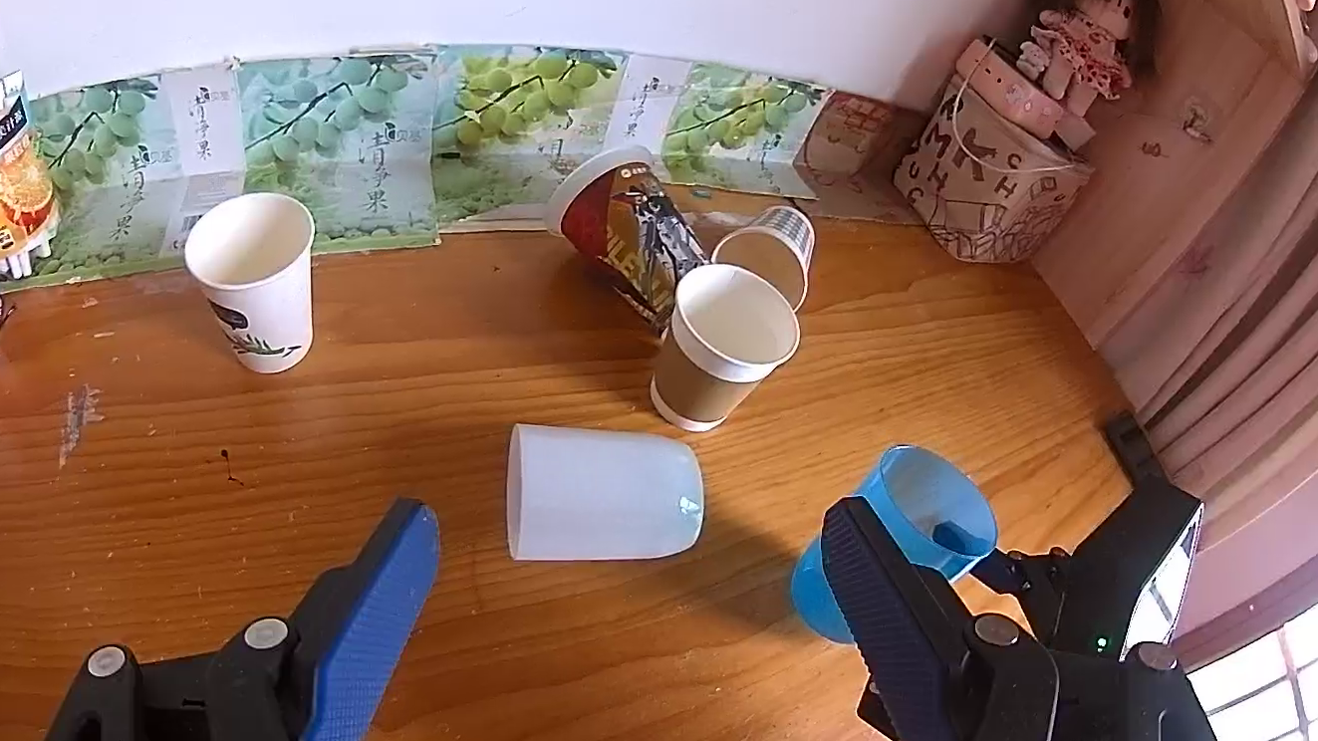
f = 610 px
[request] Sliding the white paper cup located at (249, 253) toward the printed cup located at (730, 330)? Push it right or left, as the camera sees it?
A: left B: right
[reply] B
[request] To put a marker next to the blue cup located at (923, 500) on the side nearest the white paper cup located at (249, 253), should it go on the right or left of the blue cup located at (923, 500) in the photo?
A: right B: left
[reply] B
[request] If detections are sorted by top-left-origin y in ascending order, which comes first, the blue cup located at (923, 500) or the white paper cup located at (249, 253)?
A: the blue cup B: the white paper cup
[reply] B
